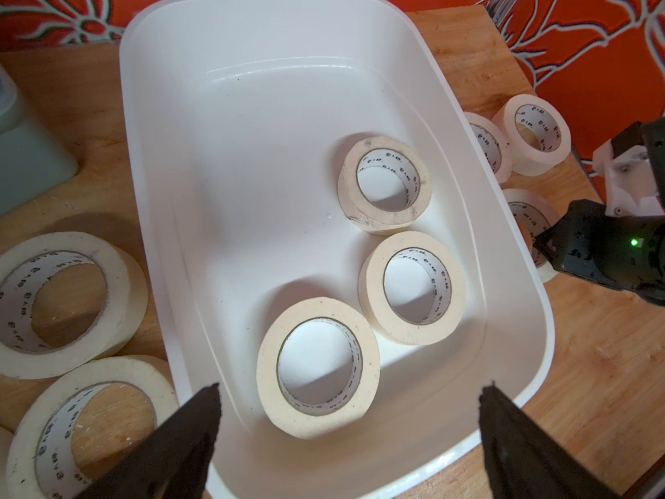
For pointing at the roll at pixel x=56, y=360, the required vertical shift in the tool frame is down.
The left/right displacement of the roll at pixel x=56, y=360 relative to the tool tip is 0.234 metres left.
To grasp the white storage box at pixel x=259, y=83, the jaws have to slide left.
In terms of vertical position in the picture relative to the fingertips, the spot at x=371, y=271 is further up.
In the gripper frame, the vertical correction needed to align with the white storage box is 0.094 metres up.
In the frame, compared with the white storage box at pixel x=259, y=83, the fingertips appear lower.
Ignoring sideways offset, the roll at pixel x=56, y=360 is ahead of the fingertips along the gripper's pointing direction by 0.099 metres.
